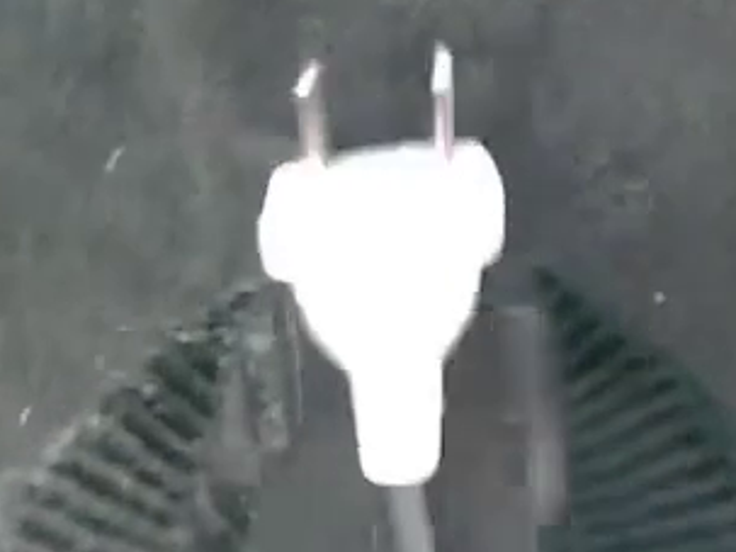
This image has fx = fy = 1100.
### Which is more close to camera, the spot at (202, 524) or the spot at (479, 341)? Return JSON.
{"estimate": "spot at (202, 524)"}

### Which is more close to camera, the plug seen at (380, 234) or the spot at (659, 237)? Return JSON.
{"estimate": "plug seen at (380, 234)"}

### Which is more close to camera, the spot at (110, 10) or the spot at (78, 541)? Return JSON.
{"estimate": "spot at (78, 541)"}

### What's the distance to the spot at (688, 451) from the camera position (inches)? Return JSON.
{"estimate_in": 3.9}

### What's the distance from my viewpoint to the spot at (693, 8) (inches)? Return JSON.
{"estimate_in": 4.6}

